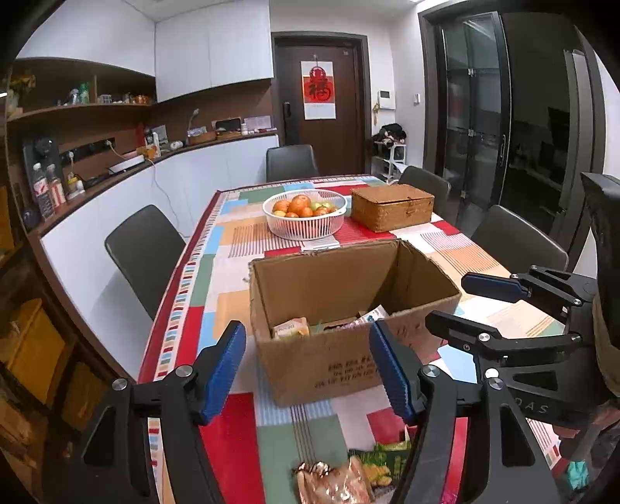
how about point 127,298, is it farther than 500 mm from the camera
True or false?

true

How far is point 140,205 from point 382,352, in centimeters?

It's about 147.6 cm.

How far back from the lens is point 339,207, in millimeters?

744 mm, roughly.

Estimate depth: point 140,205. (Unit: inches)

About 43.7 in.

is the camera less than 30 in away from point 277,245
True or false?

true

